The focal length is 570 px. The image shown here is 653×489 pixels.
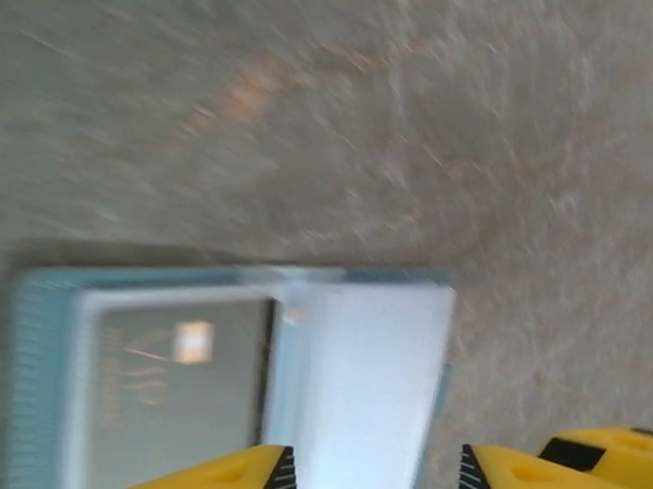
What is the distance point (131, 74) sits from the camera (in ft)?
0.467

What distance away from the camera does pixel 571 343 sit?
0.335 metres

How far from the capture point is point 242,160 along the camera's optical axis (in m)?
0.166

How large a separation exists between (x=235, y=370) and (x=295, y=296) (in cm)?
2.9

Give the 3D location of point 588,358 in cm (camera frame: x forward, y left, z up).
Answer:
(35.6, -17.2, -7.5)

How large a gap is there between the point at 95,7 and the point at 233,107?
0.041 m

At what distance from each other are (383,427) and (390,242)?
0.069m

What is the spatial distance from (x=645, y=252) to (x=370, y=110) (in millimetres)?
297

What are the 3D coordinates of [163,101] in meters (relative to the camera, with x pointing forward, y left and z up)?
(0.148, 0.041, 0.036)

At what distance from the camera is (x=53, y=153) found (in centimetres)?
13.4

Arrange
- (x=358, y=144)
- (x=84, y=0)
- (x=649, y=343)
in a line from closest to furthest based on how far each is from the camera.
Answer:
(x=84, y=0), (x=358, y=144), (x=649, y=343)

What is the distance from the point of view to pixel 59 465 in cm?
13.5

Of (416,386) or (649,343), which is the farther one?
(649,343)

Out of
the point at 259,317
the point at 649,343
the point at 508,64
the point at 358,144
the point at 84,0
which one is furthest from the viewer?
the point at 649,343

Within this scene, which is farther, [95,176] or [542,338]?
[542,338]

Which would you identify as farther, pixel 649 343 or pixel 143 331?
pixel 649 343

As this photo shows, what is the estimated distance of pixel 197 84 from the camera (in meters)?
0.154

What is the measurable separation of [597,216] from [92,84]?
0.290 m

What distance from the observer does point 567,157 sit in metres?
0.292

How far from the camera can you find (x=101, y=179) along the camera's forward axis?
142mm

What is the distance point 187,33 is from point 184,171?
3.5cm

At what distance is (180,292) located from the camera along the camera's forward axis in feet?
0.490

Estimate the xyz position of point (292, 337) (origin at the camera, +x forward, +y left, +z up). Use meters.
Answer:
(0.174, 0.010, -0.029)
